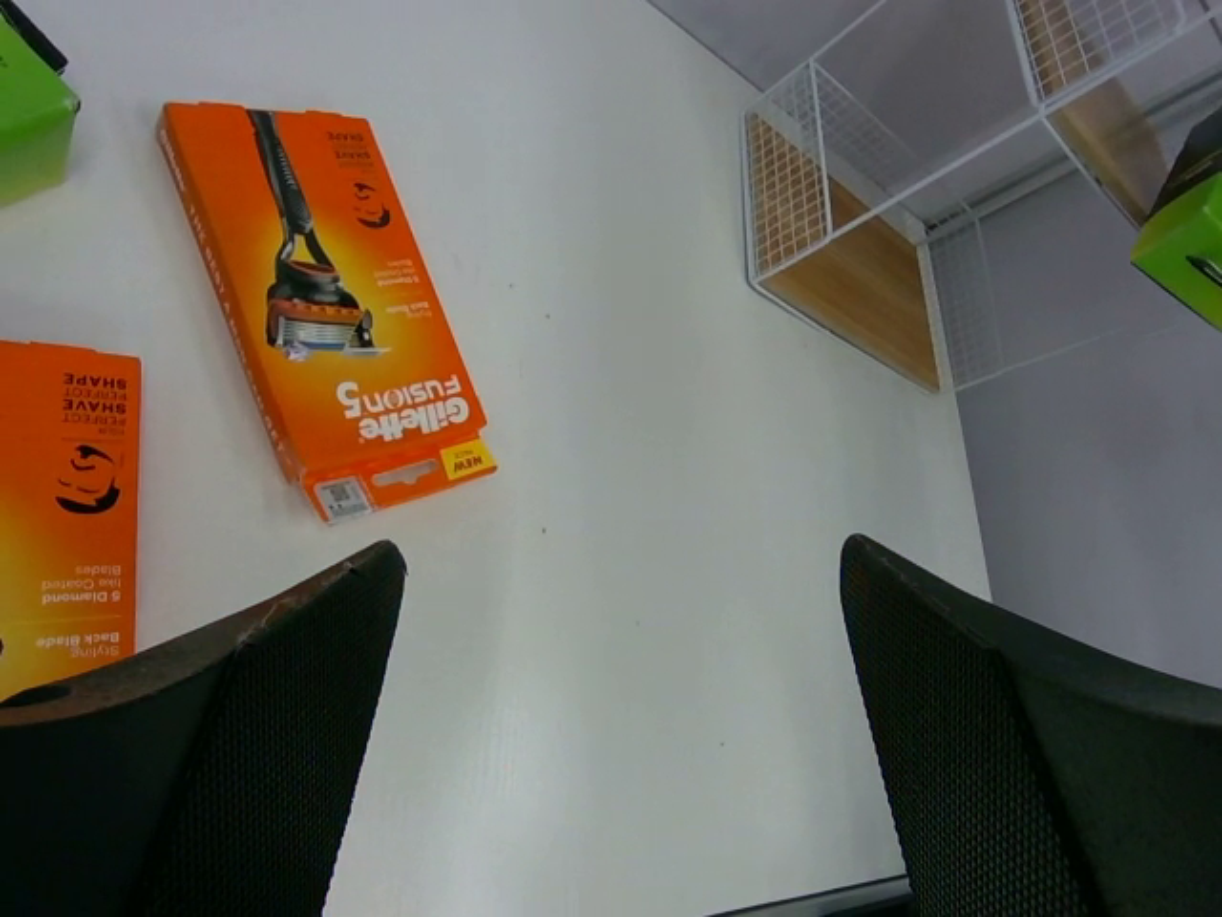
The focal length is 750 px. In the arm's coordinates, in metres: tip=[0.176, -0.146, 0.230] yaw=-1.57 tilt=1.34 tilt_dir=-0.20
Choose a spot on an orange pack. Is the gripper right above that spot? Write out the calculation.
Orange pack: at (358, 381)
Going straight down, the gripper lands at: (259, 663)
Offset right in the picture ≈ 0.014 m
Offset up in the picture ≈ 0.127 m
Picture right, in the arm's axes = (cos(yaw), sin(yaw)) = (cos(-1.57), sin(-1.57)) = (0.001, -1.000)
Picture up, in the arm's axes = (-sin(yaw), cos(yaw)) = (1.000, 0.001)
Move = offset right · picture right + offset up · picture up = 0.014 · (0.001, -1.000) + 0.127 · (1.000, 0.001) = (0.127, -0.014) m
New position = tip + move = (0.176, -0.146) + (0.127, -0.014) = (0.303, -0.160) m
Length of the move = √(0.127² + (-0.014)²) = 0.128 m
Lined up (within 0.02 m)? 0.128 ≥ 0.02, so no
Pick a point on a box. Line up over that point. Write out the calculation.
Box: at (41, 106)
Going straight down, the gripper lands at: (259, 663)
Offset right in the picture ≈ -0.122 m
Offset up in the picture ≈ 0.178 m
Picture right, in the arm's axes = (cos(yaw), sin(yaw)) = (cos(-1.57), sin(-1.57)) = (0.001, -1.000)
Picture up, in the arm's axes = (-sin(yaw), cos(yaw)) = (1.000, 0.001)
Move = offset right · picture right + offset up · picture up = -0.122 · (0.001, -1.000) + 0.178 · (1.000, 0.001) = (0.178, 0.122) m
New position = tip + move = (0.176, -0.146) + (0.178, 0.122) = (0.354, -0.024) m
Length of the move = √(0.178² + 0.122²) = 0.216 m
Lined up to begin with (within 0.02 m)? 0.216 ≥ 0.02, so no
